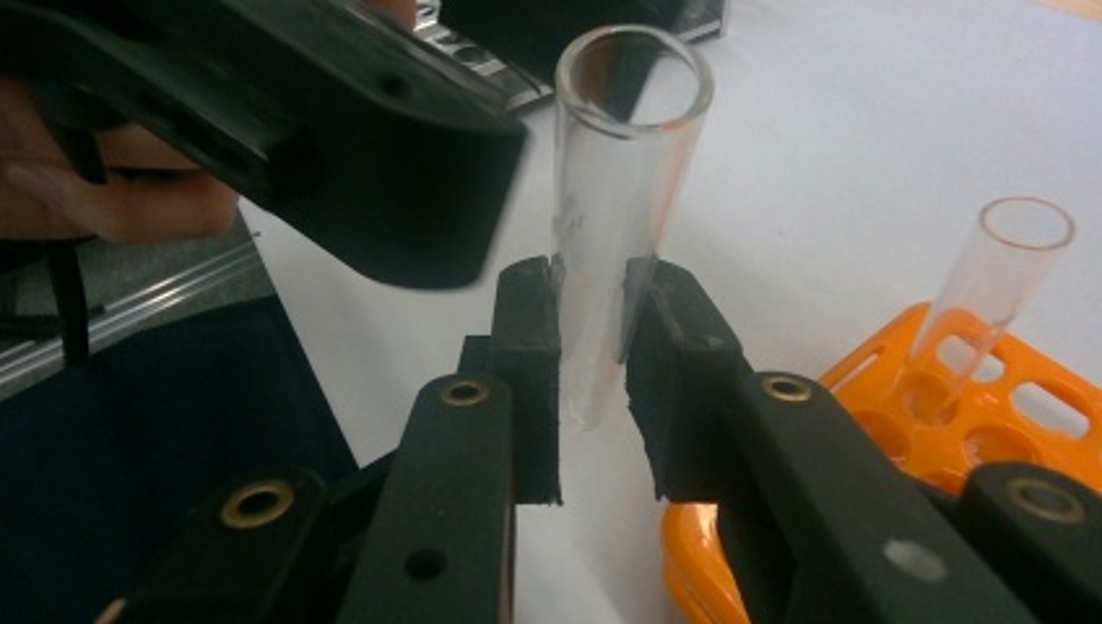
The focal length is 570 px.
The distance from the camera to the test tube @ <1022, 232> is 0.11 m.
